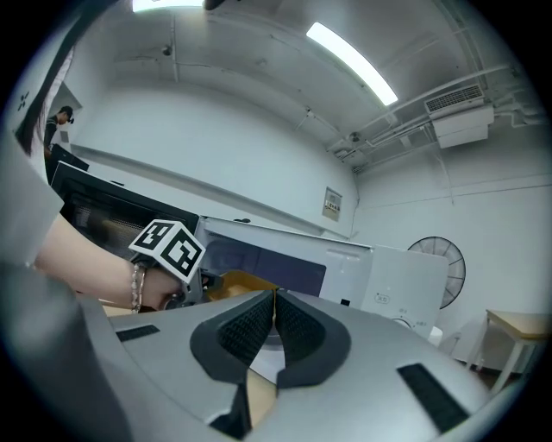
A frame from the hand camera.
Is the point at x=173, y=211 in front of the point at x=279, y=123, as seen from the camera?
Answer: Yes.
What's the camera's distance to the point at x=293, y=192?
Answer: 2.02 metres.
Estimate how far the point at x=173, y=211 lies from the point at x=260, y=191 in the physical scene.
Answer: 1.61 metres.
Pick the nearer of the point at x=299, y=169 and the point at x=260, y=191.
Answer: The point at x=260, y=191.
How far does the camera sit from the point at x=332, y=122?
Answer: 1.92 metres.
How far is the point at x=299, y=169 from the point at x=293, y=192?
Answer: 0.44 metres.
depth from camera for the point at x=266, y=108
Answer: 1.84 metres.
